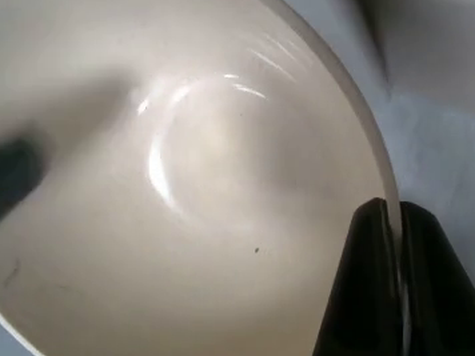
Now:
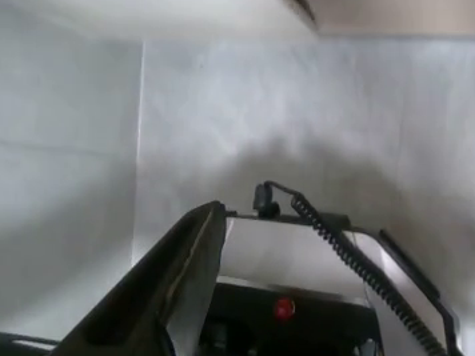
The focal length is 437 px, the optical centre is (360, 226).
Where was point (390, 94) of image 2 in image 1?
[445, 168]
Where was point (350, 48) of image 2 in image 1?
[411, 106]
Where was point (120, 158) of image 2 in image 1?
hidden
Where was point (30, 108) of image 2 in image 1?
hidden
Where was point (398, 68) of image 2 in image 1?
[460, 143]
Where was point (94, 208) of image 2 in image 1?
hidden
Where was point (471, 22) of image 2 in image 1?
out of view
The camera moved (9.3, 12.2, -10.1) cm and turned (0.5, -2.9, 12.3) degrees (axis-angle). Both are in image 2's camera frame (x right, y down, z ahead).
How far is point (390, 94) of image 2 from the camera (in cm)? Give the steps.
In image 1: (445, 168)
Lens distortion: small
Corrected for the turn = (445, 168) rotated by (-0.5, 2.9, -12.3) degrees = (454, 152)
Parallax in x = 454 - 390 = 64 px
Pixels from centre = 454 - 360 = 94 px
Depth = (focal length * move right - pixels from centre * move ahead) / parallax = (437 * 9.3 - 94 * (-10.1)) / 64 = (4064.1 - (-949.4)) / 64 = 5013.5 / 64 = 78.3 cm
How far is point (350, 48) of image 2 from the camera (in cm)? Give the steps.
In image 1: (411, 106)
Lens distortion: small
Corrected for the turn = (411, 106) rotated by (-0.5, 2.9, -12.3) degrees = (407, 99)
Parallax in x = 407 - 350 = 57 px
Pixels from centre = 407 - 360 = 47 px
Depth = (focal length * move right - pixels from centre * move ahead) / parallax = (437 * 9.3 - 47 * (-10.1)) / 57 = (4064.1 - (-474.7)) / 57 = 4538.8 / 57 = 79.6 cm
